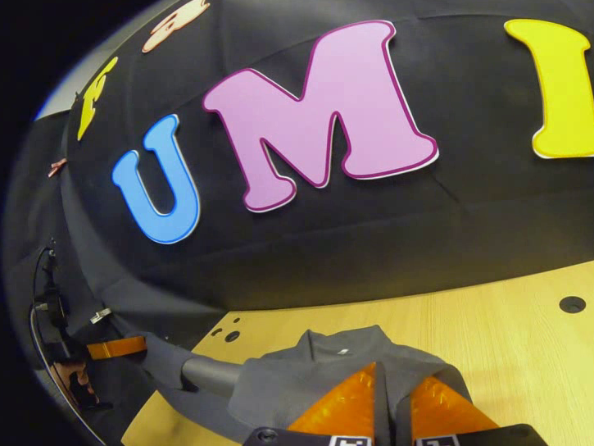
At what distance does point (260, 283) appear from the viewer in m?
0.643

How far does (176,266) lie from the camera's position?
716mm

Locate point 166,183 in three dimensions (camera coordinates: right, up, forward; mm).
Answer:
(-311, 109, 556)

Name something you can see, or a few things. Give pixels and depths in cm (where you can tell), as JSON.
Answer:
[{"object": "booth wall", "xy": [482, 221], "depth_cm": 36.9}, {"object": "garment", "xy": [301, 377]}]

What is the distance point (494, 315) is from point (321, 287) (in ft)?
1.253

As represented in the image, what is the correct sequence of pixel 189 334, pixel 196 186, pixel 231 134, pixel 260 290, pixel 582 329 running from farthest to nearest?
pixel 189 334 → pixel 260 290 → pixel 196 186 → pixel 231 134 → pixel 582 329

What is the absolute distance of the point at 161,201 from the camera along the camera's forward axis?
58.6 centimetres

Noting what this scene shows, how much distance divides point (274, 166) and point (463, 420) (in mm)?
455

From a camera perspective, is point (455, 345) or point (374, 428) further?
point (455, 345)

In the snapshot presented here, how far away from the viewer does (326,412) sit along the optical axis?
0.080 meters

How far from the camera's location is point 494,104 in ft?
0.884

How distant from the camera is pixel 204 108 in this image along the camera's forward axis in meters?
0.452

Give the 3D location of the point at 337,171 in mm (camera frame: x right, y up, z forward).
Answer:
(61, 95, 420)

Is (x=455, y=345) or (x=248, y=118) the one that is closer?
(x=455, y=345)

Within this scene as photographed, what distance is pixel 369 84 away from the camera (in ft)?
1.093

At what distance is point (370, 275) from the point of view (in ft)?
1.718

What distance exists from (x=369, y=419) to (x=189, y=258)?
67.8 centimetres

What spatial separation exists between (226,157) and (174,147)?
0.477ft
